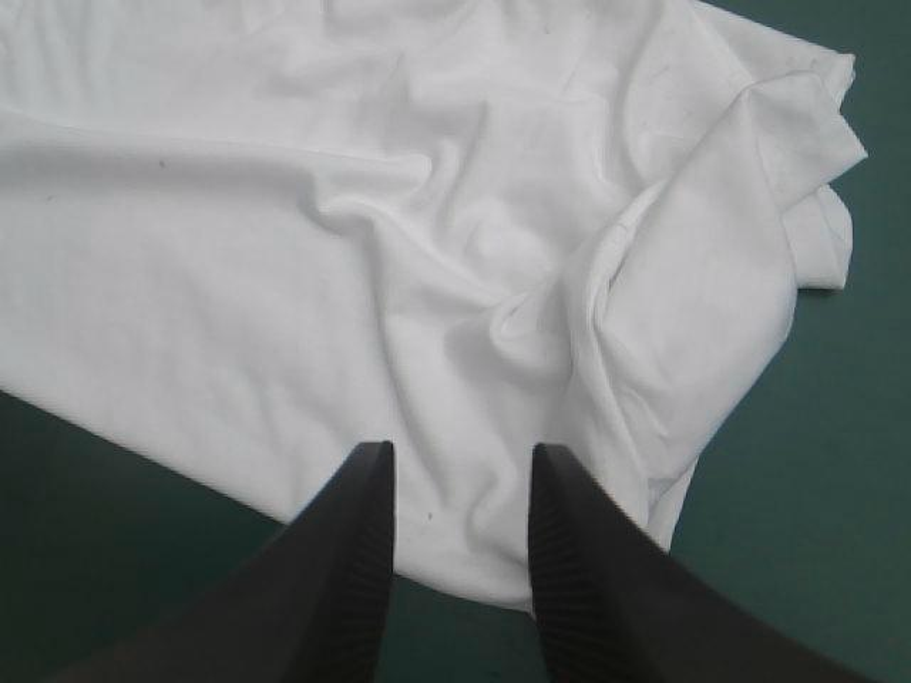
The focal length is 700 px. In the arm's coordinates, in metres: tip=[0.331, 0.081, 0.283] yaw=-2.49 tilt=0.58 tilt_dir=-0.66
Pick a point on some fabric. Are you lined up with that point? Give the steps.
Fabric: at (466, 231)
Going straight down, the gripper lands at: (528, 466)
Gap right in the image ≈ -0.029 m
Gap up in the image ≈ 0.109 m
Image right, in the arm's axes = (cos(yaw), sin(yaw)) = (cos(-2.49), sin(-2.49)) = (-0.795, -0.606)
Image up, in the arm's axes = (-sin(yaw), cos(yaw)) = (0.606, -0.795)
Move = gap right × image right + gap up × image up = -0.029 × (-0.795, -0.606) + 0.109 × (0.606, -0.795) = (0.089, -0.069) m
Goal = tip + move = (0.331, 0.081) + (0.089, -0.069) = (0.420, 0.012) m
Length of the move = √(0.089² + (-0.069)²) = 0.113 m
Lined up (within 0.02 m)? 0.113 ≥ 0.02, so no
